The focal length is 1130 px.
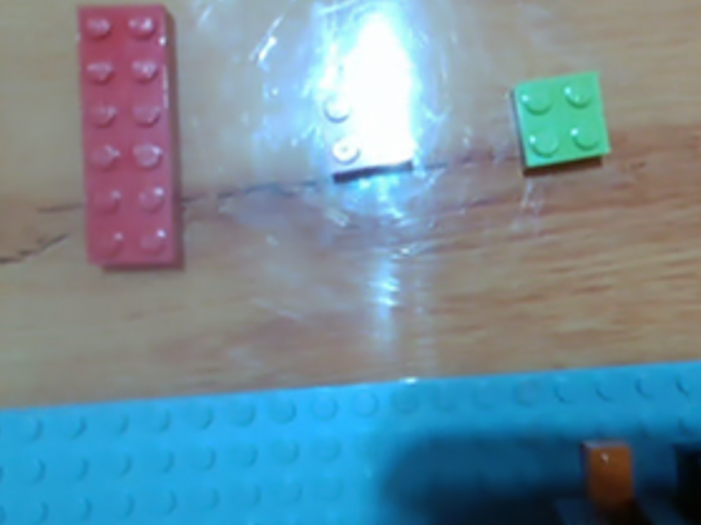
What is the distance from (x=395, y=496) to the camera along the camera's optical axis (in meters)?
0.219

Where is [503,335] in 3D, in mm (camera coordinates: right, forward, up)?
(30, 222, -14)

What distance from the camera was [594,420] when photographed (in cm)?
21.8

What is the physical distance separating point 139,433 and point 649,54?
124mm

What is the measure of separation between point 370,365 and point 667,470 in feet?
0.202

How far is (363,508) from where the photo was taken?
8.64 inches

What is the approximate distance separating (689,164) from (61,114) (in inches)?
4.85

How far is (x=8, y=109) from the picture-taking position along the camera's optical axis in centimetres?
22.6

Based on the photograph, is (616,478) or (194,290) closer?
(616,478)

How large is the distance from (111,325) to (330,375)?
0.143ft

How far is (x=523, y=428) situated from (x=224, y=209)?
7.2cm

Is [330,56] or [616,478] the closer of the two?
[616,478]

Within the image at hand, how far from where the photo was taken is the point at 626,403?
0.218 m

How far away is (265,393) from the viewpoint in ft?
0.726

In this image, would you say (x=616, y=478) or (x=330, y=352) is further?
(x=330, y=352)

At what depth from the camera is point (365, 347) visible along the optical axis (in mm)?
223

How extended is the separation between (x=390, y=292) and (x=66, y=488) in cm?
7.2

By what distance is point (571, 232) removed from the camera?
222mm

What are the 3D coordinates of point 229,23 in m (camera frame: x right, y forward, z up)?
(-0.023, 0.225, 0.046)

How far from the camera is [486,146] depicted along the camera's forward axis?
0.223 meters

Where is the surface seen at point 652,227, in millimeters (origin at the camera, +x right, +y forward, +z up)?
(60, 222, 7)
